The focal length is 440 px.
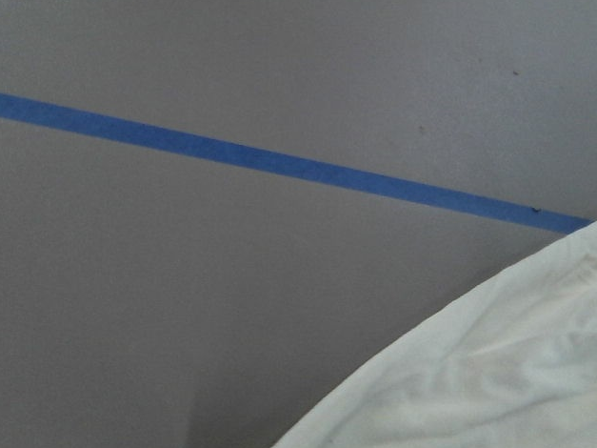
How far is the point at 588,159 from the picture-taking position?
9.01 inches

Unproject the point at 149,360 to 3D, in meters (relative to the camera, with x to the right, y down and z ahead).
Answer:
(-0.052, 0.048, 0.156)

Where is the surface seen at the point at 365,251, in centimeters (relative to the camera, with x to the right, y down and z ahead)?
(2.8, 1.1, 18.6)

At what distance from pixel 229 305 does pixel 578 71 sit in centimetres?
23.0

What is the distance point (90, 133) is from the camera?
0.174 m

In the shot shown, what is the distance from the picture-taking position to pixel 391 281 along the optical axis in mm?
185

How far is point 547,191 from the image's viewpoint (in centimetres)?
21.7

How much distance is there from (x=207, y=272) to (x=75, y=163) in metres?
0.065

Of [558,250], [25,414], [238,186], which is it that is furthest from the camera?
[558,250]

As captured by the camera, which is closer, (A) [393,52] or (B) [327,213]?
(B) [327,213]

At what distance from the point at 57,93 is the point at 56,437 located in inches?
4.95

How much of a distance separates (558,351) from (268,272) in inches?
5.01

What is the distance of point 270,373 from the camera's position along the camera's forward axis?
0.537 ft

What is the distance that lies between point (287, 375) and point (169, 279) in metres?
0.056

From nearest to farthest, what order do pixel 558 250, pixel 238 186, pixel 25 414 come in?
pixel 25 414, pixel 238 186, pixel 558 250

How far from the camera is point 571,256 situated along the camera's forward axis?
0.668 ft

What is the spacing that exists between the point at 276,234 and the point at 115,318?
0.219ft

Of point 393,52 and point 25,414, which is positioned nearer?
point 25,414

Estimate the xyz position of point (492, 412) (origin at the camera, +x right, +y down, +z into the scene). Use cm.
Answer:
(7.6, 7.4, 17.2)

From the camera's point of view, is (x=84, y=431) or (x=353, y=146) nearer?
(x=84, y=431)

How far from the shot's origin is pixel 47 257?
0.158 metres

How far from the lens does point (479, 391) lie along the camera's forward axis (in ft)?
0.570

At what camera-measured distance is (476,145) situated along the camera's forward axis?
21.5 cm
